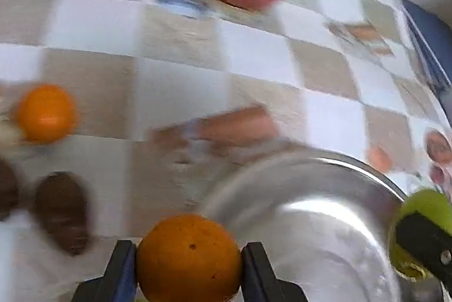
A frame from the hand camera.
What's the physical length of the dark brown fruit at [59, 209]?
39 mm

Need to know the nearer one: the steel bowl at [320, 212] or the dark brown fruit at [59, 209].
The dark brown fruit

